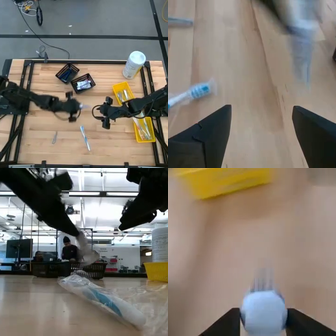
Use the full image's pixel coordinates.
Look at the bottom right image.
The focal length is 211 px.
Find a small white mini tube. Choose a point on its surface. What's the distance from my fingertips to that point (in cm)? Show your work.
Where the fingertips would meet: at (264, 319), depth ≈ 11.0 cm
Small white mini tube: at (263, 312), depth ≈ 10.1 cm
Ahead = object depth − fingertip depth = 10.1 − 11.0 = -0.9 cm
Right of the fingertips ≈ -0.1 cm
Down from the fingertips ≈ -0.5 cm
Distance = √(ahead² + right² + down²) = √((-0.9)² + (-0.1)² + (-0.5)²) = 1.0 cm
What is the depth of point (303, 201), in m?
0.302
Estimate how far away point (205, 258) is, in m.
0.283
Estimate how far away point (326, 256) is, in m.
0.250
